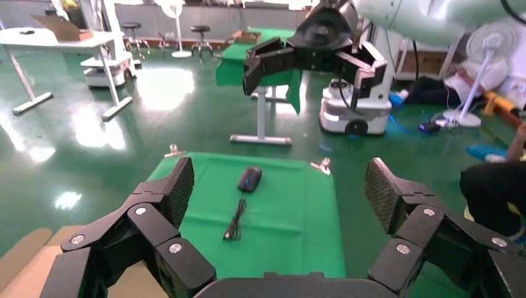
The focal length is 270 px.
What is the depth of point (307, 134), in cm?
249.5
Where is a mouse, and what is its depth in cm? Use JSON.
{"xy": [250, 176], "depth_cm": 83.0}
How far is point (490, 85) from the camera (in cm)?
273.7
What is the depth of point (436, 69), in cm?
361.9
